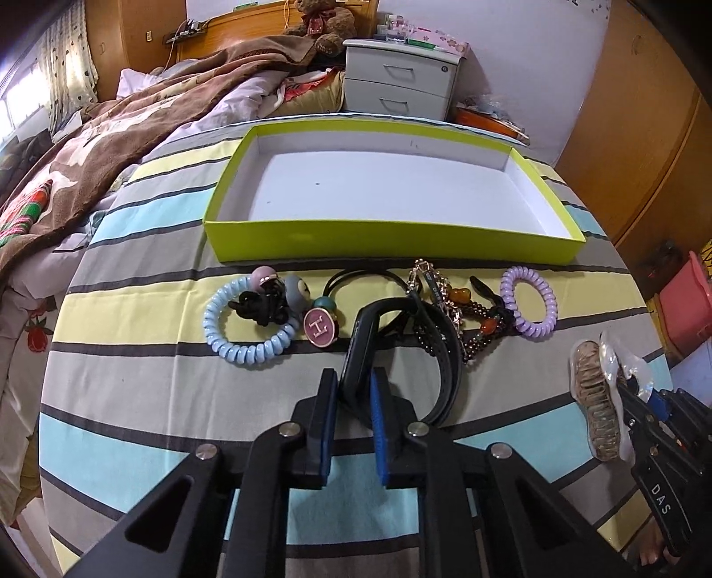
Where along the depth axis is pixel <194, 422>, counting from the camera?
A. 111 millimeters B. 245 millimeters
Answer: A. 111 millimeters
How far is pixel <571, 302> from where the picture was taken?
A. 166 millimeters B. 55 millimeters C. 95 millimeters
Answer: A. 166 millimeters
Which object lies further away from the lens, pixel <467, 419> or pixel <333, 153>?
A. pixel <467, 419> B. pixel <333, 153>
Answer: B. pixel <333, 153>
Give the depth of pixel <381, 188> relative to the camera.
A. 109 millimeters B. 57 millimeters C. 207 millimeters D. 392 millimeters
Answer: C. 207 millimeters
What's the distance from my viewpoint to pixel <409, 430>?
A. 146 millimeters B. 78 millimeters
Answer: B. 78 millimeters
